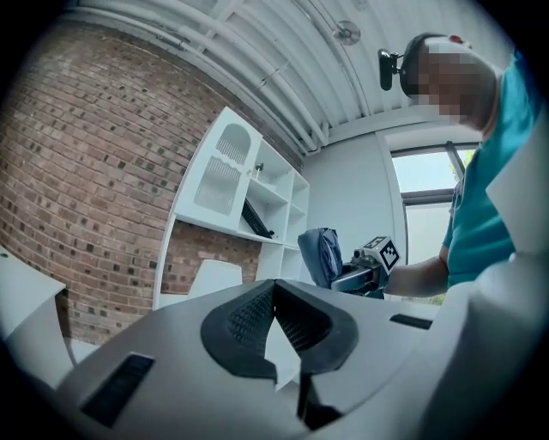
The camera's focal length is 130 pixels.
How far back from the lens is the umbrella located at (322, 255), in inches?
About 9.2 inches.
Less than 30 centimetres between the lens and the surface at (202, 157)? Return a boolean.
False
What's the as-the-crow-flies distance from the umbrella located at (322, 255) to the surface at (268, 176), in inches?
My estimate is 40.6 inches.
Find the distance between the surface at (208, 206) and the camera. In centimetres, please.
Maybe 53.6 centimetres.
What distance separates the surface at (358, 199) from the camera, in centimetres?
I'd estimate 119.4 centimetres.
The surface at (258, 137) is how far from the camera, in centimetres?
75.6 centimetres.
